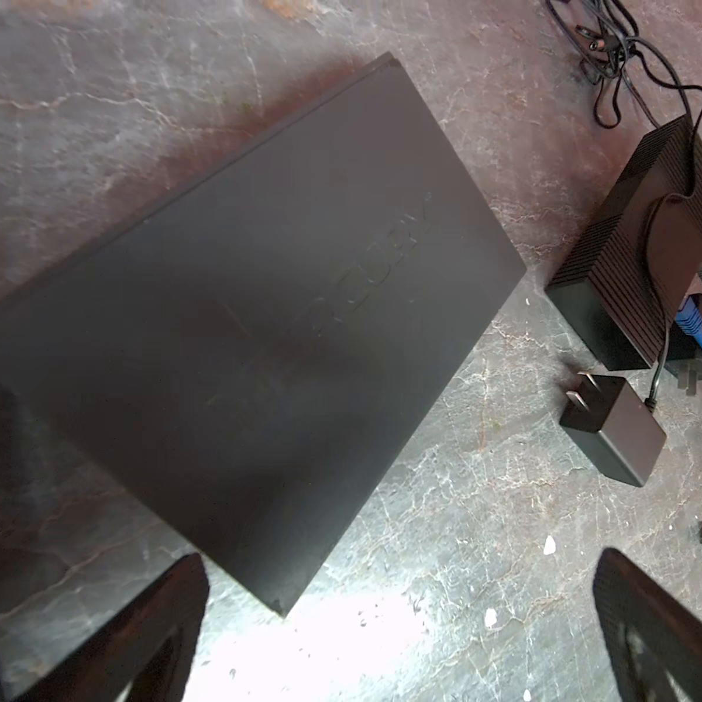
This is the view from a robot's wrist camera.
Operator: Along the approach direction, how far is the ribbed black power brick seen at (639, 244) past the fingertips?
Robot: Roughly 166 mm ahead of the tips.
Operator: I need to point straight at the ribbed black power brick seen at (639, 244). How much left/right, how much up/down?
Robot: Slide 141 mm right and 36 mm up.
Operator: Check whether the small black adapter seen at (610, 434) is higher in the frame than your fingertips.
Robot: Yes.
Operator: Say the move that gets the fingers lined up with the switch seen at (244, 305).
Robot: Roughly 44 mm left and 46 mm up.
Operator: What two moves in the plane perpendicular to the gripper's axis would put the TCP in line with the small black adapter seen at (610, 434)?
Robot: Move the gripper 109 mm right and 39 mm down.
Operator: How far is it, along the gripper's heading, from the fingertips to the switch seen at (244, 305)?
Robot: 48 mm or so.
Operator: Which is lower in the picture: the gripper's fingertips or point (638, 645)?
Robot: In the picture, point (638, 645) appears lower than the gripper's fingertips.
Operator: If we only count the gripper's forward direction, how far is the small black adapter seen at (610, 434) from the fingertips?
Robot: Approx. 99 mm.
